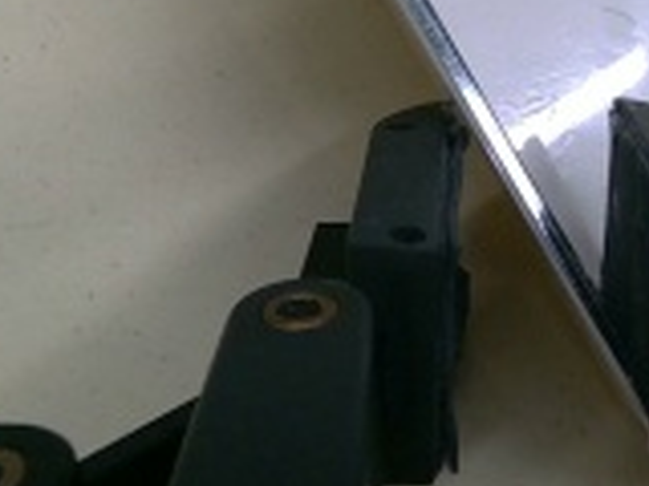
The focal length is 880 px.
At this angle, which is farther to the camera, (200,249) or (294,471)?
(200,249)

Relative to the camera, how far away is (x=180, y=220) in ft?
0.376

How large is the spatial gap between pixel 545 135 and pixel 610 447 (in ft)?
0.138

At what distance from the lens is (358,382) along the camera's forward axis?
0.210ft

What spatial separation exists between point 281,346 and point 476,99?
0.035 meters

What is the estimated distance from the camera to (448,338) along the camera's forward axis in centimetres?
8.2

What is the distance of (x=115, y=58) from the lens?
0.121 m

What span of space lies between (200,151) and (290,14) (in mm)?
25

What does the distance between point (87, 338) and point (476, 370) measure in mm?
47

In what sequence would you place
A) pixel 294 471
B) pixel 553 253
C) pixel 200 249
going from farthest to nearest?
pixel 200 249, pixel 553 253, pixel 294 471

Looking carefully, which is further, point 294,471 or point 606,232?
point 606,232

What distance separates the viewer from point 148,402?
10.7 cm

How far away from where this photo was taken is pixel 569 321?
4.55 inches

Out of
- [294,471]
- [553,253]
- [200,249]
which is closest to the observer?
[294,471]

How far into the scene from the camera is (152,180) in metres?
0.116

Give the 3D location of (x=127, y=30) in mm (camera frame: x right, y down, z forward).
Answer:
(-26, -29, 123)

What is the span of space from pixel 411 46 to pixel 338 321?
0.222 feet

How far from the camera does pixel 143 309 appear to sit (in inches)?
4.36

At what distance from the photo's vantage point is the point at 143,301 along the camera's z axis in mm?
111

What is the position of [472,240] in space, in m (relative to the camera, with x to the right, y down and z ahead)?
(0.020, 0.000, 0.118)

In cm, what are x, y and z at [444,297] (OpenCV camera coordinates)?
(1.1, 0.5, 7.6)

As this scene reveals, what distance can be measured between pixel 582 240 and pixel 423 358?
0.109 feet

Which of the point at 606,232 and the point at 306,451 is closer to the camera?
the point at 306,451
